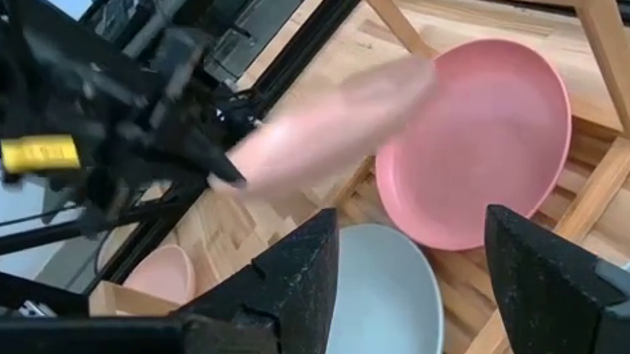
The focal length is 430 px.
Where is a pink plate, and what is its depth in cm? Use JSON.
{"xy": [477, 155], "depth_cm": 38.5}
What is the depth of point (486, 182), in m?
0.367
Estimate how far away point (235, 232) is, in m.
0.602
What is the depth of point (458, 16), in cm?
55.5
